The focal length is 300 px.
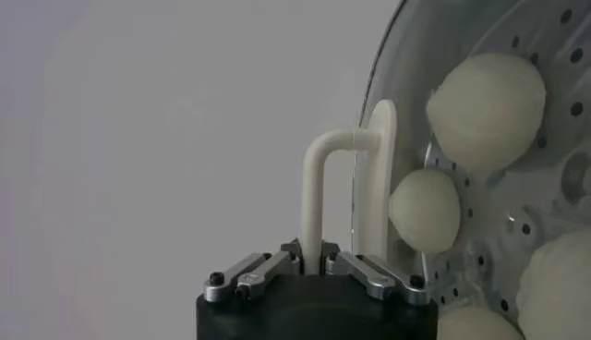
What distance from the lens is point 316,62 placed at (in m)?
0.484

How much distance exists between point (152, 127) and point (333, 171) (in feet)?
1.010

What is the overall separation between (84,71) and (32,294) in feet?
1.345

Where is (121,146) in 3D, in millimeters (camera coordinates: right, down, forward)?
(-291, -41, 500)

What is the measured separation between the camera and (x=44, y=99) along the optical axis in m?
0.491

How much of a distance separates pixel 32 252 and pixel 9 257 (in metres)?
0.042

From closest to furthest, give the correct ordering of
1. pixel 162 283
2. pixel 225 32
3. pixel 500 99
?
1. pixel 500 99
2. pixel 225 32
3. pixel 162 283

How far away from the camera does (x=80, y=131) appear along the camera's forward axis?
49.8cm

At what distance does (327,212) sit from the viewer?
1.726 feet

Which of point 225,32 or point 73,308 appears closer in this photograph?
point 225,32

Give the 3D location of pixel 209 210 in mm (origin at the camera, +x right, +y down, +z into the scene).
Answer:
(-151, 67, 521)

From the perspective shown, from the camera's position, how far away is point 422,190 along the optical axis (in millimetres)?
284

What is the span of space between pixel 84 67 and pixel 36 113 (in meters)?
0.113

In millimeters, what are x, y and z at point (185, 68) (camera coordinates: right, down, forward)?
(-178, -163, 481)

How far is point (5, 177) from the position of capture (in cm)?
51.1

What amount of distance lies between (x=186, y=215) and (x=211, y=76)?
0.237m

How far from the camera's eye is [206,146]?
502mm

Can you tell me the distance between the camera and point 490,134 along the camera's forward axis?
0.735 ft

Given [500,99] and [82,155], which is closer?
[500,99]

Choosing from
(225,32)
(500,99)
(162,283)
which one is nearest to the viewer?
(500,99)

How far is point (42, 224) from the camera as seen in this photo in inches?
20.59

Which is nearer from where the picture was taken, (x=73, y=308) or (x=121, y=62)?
(x=121, y=62)

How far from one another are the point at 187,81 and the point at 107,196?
9.47 inches
